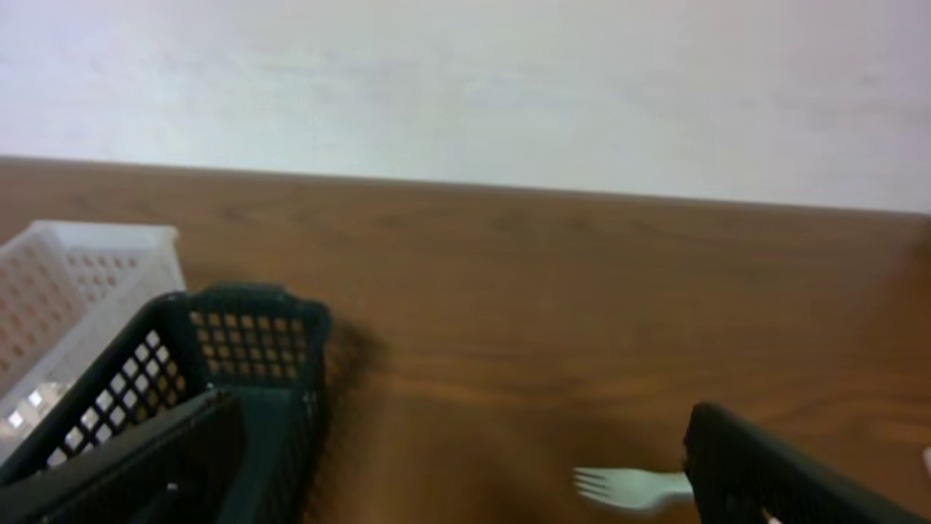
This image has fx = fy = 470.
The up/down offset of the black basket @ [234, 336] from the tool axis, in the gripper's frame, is 119 millimeters down.
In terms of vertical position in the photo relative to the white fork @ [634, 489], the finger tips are further up.
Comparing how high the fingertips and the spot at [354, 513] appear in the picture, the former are higher.
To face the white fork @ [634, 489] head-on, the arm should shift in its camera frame down.
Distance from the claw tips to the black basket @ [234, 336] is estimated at 293 millimeters.
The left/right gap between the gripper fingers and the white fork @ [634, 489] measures 112 millimeters to the right.
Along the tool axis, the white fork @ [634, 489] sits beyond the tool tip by 145 millimeters.
